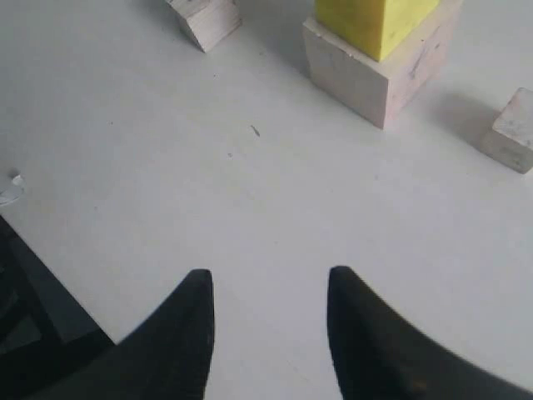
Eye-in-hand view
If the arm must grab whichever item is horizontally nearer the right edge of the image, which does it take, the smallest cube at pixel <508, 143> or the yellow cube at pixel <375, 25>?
the smallest cube
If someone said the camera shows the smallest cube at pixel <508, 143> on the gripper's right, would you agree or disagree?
agree
